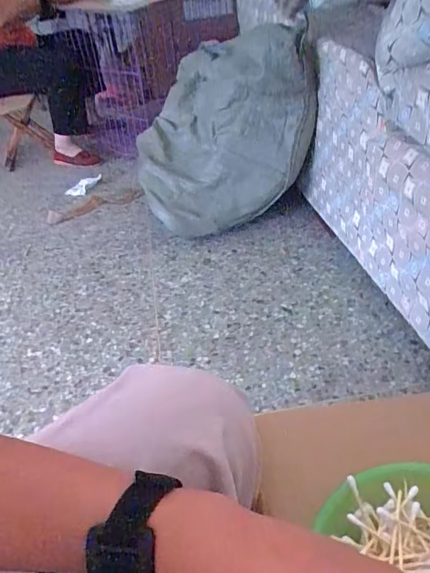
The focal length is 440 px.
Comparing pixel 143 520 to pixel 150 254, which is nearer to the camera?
pixel 143 520

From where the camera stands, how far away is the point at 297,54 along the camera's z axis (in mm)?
1176

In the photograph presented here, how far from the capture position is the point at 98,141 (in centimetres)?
222.9

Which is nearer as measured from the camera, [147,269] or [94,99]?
[147,269]

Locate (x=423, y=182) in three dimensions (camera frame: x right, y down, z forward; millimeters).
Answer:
(402, -200, 855)

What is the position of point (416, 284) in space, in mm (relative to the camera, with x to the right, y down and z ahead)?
(424, -4, 936)

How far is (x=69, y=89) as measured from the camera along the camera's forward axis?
2.263 meters

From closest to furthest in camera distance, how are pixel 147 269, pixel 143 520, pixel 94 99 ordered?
pixel 143 520, pixel 147 269, pixel 94 99

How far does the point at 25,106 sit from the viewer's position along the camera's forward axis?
189.1cm

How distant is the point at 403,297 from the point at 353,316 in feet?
0.535

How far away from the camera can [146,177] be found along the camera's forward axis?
1599 millimetres

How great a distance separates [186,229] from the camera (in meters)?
1.502

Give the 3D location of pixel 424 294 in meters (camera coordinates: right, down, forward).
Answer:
(0.436, 0.017, 0.922)

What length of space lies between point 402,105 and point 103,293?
2.998 ft

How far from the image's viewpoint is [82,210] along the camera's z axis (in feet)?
5.838

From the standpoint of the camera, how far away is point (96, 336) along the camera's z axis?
46.40 inches

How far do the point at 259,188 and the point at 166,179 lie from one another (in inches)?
12.40

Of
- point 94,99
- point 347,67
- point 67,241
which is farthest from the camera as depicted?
point 94,99

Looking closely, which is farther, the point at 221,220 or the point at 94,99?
the point at 94,99

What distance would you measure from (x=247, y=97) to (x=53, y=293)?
32.33 inches

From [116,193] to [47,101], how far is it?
0.984 m

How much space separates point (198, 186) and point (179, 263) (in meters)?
0.263

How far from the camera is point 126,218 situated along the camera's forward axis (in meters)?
1.645
